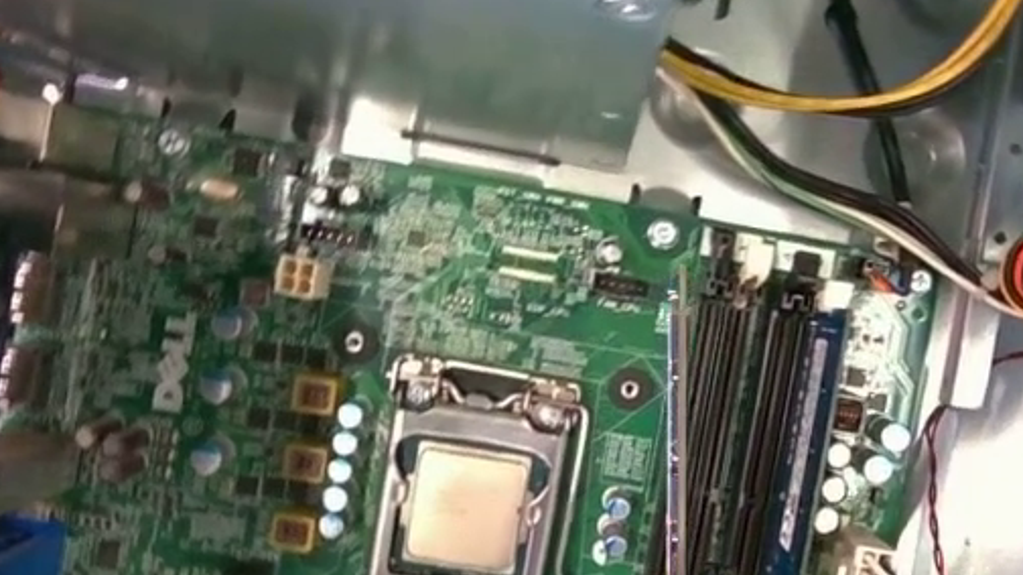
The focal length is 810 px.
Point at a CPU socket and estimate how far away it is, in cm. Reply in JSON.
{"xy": [484, 448], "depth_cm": 21.5}
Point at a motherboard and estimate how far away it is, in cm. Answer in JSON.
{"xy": [335, 403], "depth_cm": 21.0}
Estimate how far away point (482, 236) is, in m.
0.218
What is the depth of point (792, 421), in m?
0.210
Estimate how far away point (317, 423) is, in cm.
21.6
